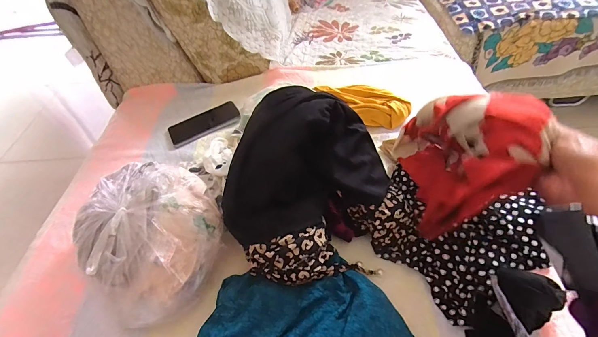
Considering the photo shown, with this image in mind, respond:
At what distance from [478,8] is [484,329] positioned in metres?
1.039

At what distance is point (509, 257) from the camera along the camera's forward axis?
0.428 metres

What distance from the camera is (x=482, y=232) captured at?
44.7 centimetres

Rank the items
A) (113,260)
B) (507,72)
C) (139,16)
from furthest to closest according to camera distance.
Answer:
1. (507,72)
2. (139,16)
3. (113,260)

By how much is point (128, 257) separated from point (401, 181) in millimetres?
431

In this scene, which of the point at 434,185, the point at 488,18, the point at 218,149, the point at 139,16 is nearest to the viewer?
the point at 434,185

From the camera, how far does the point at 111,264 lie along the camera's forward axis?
393 millimetres

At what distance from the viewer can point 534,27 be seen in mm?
962

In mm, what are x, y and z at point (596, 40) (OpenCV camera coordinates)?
(1000, -430, 995)

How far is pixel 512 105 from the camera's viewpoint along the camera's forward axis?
1.086 ft

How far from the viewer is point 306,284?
409mm

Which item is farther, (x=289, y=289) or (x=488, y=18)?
(x=488, y=18)

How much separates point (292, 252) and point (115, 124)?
0.581m

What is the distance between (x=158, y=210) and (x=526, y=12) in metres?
1.235

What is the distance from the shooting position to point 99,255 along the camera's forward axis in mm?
393

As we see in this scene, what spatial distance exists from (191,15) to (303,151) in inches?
19.50

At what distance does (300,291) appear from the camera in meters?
0.405

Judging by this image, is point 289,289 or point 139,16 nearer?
point 289,289

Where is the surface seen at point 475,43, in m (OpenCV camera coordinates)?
(0.584, -0.415, 0.984)

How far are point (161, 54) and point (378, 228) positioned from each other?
69.0 cm

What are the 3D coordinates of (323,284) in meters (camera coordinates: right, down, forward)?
(0.035, 0.162, 0.413)

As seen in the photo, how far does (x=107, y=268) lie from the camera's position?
1.292 feet

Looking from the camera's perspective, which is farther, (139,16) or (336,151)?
(139,16)
